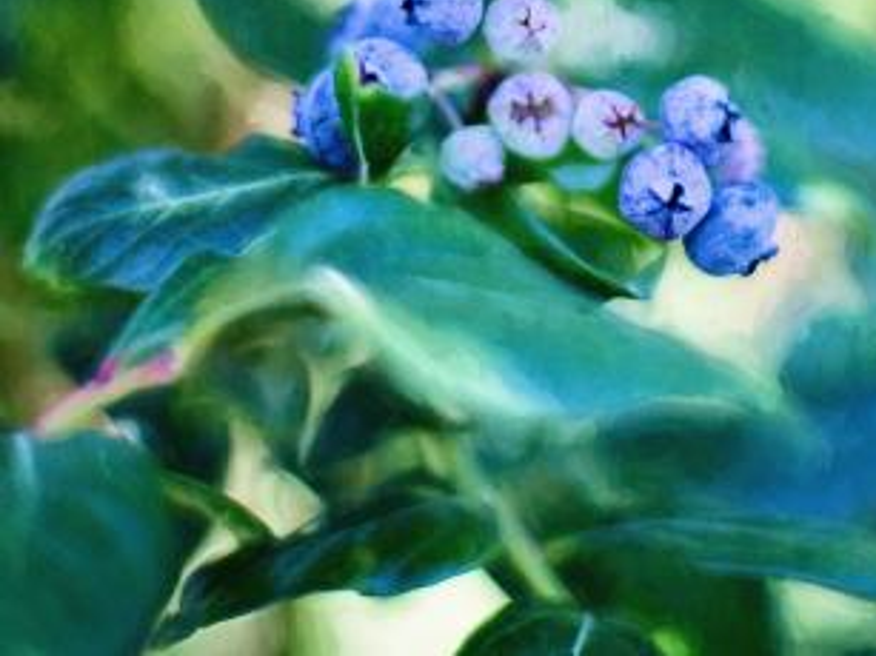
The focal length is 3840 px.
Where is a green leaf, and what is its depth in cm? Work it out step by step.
Location: (463, 315)
Opposite edges: (155, 298), (771, 400)
Span in the image = sqrt((771 - 155)**2 + (400 - 298)**2) = 624 px
Actual span ~ 7.1 cm
Depth = focal length * actual span / span in the image = 3840 * 7.1 / 624 = 43.7 cm
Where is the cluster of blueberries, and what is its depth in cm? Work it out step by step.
Location: (546, 106)
Opposite edges: (352, 4), (774, 221)
Span in the image = sqrt((774 - 352)**2 + (221 - 4)**2) = 475 px
Actual span ~ 6.2 cm
Depth = focal length * actual span / span in the image = 3840 * 6.2 / 475 = 50.1 cm
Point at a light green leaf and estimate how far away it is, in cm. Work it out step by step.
Location: (340, 560)
Opposite edges: (158, 631), (489, 520)
Span in the image = sqrt((489 - 158)**2 + (631 - 520)**2) = 349 px
Actual span ~ 4.5 cm
Depth = focal length * actual span / span in the image = 3840 * 4.5 / 349 = 49.5 cm
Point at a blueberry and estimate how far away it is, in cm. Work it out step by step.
Location: (378, 24)
Opposite edges: (338, 21), (426, 32)
Span in the image = sqrt((426 - 338)**2 + (32 - 21)**2) = 89 px
Actual span ~ 1.2 cm
Depth = focal length * actual span / span in the image = 3840 * 1.2 / 89 = 51.8 cm
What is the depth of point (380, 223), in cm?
44.6
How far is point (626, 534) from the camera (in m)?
0.520
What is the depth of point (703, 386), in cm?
43.2
